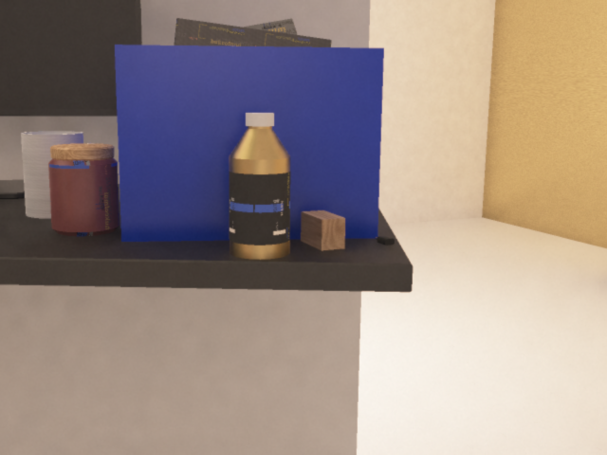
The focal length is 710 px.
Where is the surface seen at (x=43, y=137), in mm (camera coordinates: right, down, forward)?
(-343, -118, 930)

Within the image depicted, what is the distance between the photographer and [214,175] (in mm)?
813

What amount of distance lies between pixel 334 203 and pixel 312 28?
0.696 meters

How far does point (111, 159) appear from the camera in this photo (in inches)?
33.50

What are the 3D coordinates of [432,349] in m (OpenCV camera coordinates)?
(0.461, 0.437, 2.581)

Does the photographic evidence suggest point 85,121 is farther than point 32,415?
No

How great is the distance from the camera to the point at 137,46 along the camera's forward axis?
0.775 meters

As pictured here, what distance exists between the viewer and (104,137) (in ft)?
4.833

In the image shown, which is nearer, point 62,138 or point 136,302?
point 62,138

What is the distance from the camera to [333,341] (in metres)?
1.553

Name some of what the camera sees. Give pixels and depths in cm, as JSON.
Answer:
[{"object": "block", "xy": [322, 229], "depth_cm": 78.0}, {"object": "jar", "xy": [83, 189], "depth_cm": 82.4}, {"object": "bottle", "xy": [259, 192], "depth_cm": 72.5}]

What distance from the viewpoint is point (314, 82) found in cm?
80.9

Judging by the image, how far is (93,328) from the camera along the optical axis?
1.553 meters

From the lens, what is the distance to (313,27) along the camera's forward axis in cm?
142.8

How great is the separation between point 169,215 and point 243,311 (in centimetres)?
75.3

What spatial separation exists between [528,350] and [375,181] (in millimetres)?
1957

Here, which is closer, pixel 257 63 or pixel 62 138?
pixel 257 63

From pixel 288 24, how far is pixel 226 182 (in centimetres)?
34.8
